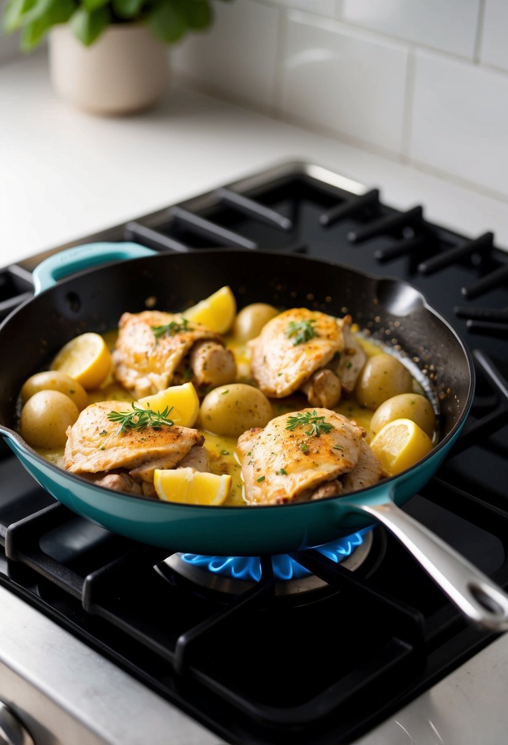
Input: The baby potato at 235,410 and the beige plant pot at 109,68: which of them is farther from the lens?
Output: The beige plant pot.
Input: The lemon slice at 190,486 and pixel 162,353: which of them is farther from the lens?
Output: Pixel 162,353.
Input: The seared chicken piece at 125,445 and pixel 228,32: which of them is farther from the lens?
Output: Pixel 228,32.
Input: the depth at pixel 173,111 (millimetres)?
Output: Around 1616 millimetres.
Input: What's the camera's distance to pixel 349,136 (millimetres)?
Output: Around 1553 millimetres.
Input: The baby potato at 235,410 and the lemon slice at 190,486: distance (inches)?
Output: Around 5.2 inches.
